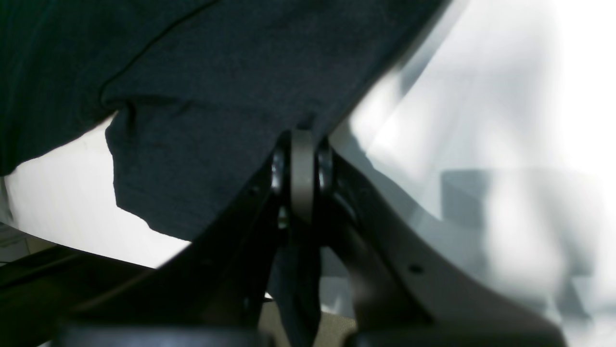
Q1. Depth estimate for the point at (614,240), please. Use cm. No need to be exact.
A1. 9

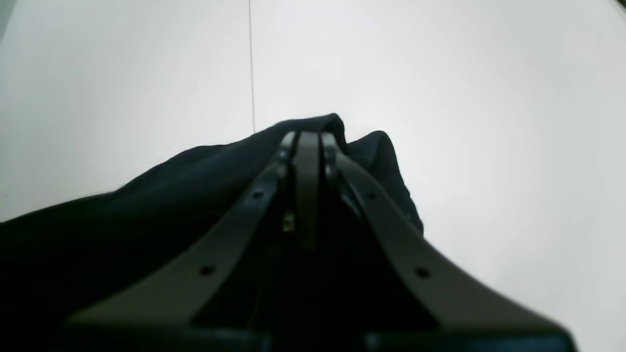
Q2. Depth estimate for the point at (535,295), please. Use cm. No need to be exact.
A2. 23

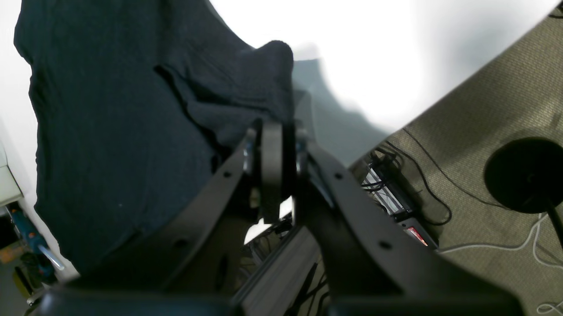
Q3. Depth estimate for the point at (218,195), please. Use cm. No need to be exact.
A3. 7

